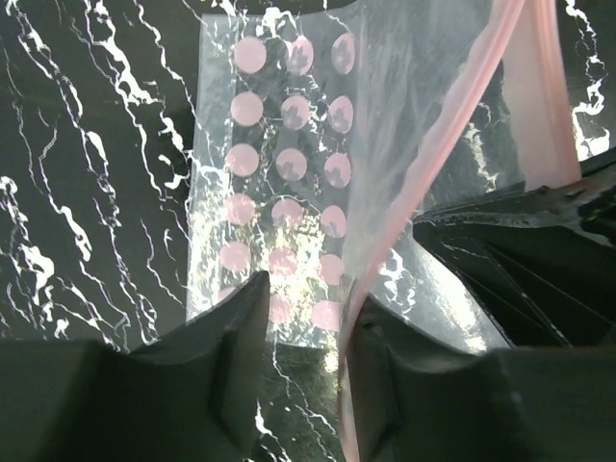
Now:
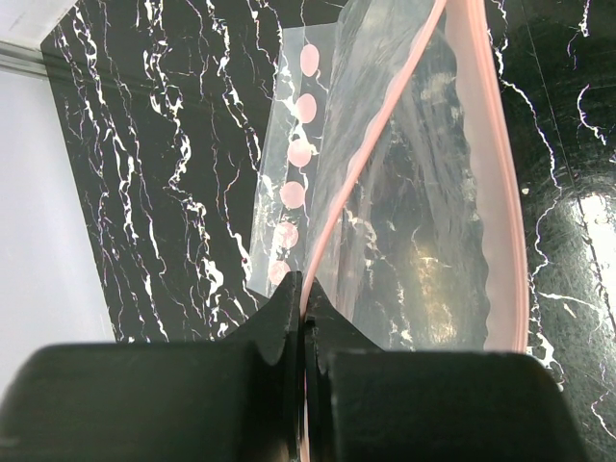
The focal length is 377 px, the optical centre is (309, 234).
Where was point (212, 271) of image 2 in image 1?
[36, 260]
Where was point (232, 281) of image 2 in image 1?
[66, 265]
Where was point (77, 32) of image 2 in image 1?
out of view
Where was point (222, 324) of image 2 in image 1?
[60, 322]
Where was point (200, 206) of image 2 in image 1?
[7, 181]
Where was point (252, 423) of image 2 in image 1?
on the gripper
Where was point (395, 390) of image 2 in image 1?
on the gripper
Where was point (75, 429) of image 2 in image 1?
on the gripper
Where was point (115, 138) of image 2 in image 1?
out of view
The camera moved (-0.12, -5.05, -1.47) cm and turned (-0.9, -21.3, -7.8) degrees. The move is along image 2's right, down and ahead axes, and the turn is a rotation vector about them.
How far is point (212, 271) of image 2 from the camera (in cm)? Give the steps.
Match in image 1: (36, 260)
Lens distortion: small
With the camera's turn undone = (36, 260) rotated by (0.9, 21.3, 7.8) degrees = (210, 228)
Parallax in y = 228 - 271 = -43 px
Pixels from centre = 228 - 234 = -6 px
Depth = (focal length * move down - pixels from centre * move ahead) / parallax = (377 * (-5.05) - (-6) * (-1.47)) / (-43) = (-1903.85 - 8.82) / (-43) = -1912.67 / (-43) = 44.5 cm
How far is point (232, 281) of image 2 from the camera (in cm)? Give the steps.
Match in image 1: (66, 265)
Lens distortion: small
With the camera's turn undone = (66, 265) rotated by (0.9, 21.3, 7.8) degrees = (231, 235)
Parallax in y = 235 - 281 = -46 px
Pixels from centre = 235 - 234 = 1 px
Depth = (focal length * move down - pixels from centre * move ahead) / parallax = (377 * (-5.05) - 1 * (-1.47)) / (-46) = (-1903.85 - (-1.47)) / (-46) = -1902.38 / (-46) = 41.4 cm
